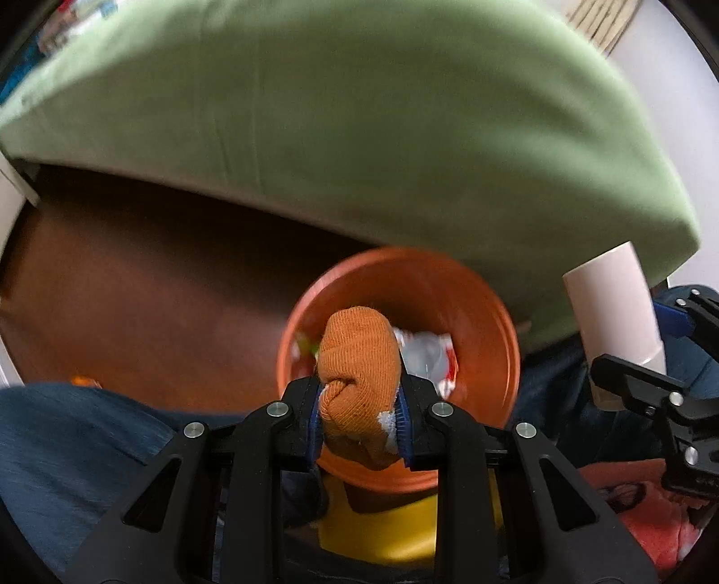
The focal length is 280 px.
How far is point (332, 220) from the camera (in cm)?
23.6
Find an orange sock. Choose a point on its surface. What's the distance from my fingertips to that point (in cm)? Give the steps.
Where the fingertips would meet: at (359, 365), depth ≈ 13.1 cm
Orange sock: at (358, 360), depth ≈ 9.4 cm
Forward = object depth − fingertip depth = 9.4 − 13.1 = -3.7 cm
Right of the fingertips ≈ 0.0 cm
Down from the fingertips ≈ -1.2 cm
Distance = √(forward² + right² + down²) = √((-3.7)² + 0.0² + (-1.2)²) = 3.9 cm
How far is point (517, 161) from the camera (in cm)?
12.6
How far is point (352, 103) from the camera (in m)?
0.130
